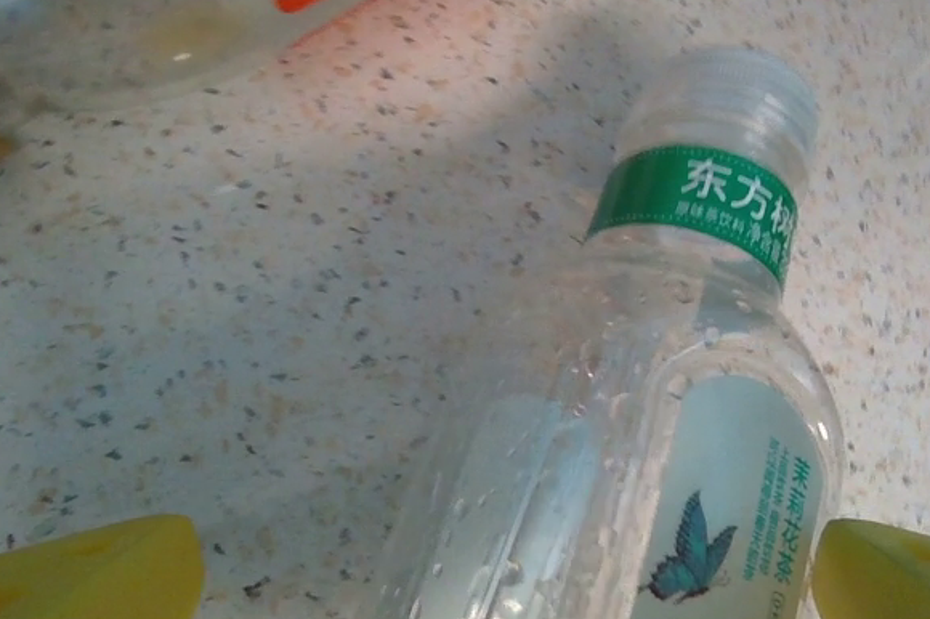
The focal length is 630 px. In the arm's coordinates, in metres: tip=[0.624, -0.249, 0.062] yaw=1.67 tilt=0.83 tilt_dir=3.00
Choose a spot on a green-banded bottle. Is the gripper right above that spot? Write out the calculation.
Green-banded bottle: pixel (658, 467)
Going straight down, the gripper lands at: (503, 550)
Gap right in the picture ≈ 0.018 m
Gap up in the picture ≈ 0.011 m
Picture right, in the arm's axes = (cos(yaw), sin(yaw)) = (cos(1.67), sin(1.67)) = (-0.099, 0.995)
Picture up, in the arm's axes = (-sin(yaw), cos(yaw)) = (-0.995, -0.099)
Move = gap right × picture right + gap up × picture up = 0.018 × (-0.099, 0.995) + 0.011 × (-0.995, -0.099) = (-0.013, 0.017) m
Goal = tip + move = (0.624, -0.249) + (-0.013, 0.017) = (0.611, -0.232) m
Distance to move = √((-0.013)² + 0.017²) = 0.021 m
Lined up (within 0.02 m)? 0.021 ≥ 0.02, so no
